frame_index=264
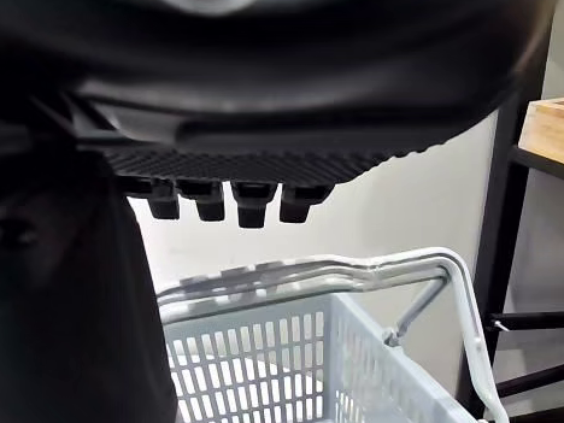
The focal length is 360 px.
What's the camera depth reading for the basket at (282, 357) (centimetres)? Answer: 43.4
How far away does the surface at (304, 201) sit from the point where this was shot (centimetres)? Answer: 12.4
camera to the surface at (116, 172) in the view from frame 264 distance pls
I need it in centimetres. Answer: 6.9
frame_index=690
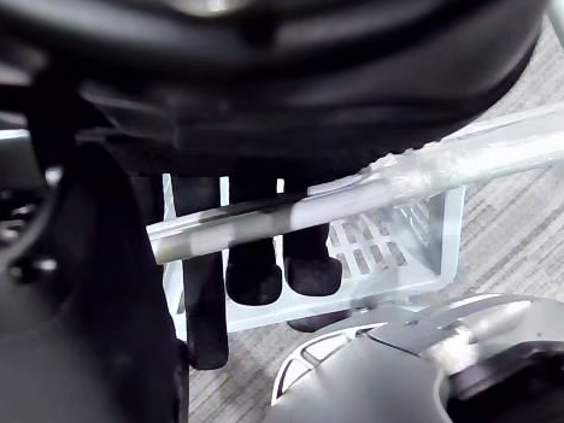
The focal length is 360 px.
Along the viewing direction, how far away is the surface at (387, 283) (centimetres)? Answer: 31.8
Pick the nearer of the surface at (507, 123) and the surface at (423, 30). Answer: surface at (423, 30)
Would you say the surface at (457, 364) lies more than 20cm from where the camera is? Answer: no
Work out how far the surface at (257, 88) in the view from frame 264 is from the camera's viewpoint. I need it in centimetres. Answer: 5.4
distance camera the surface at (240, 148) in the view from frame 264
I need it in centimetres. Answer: 6.5
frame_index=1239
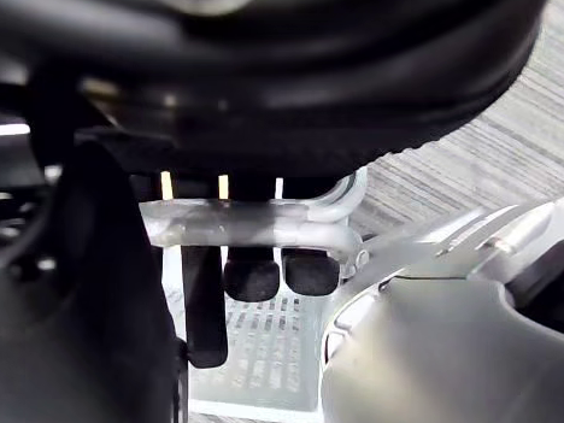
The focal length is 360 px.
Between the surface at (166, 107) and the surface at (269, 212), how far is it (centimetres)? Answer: 5.2
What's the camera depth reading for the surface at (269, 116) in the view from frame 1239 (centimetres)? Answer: 5.4
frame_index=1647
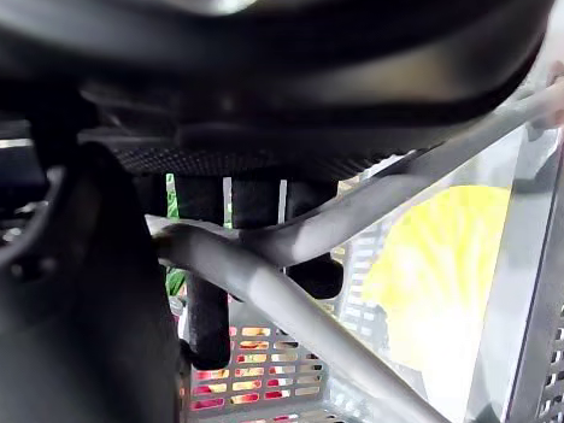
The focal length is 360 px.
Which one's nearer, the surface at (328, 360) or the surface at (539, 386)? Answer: surface at (328, 360)
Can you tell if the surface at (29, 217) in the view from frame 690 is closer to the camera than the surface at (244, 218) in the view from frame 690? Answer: yes
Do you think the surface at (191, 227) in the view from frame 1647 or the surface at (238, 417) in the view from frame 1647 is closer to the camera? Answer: surface at (191, 227) in the view from frame 1647
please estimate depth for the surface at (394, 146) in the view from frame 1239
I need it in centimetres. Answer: 6.9
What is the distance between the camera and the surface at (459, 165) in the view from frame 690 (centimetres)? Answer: 9.8
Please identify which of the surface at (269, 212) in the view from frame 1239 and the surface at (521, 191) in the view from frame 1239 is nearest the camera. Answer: surface at (269, 212) in the view from frame 1239
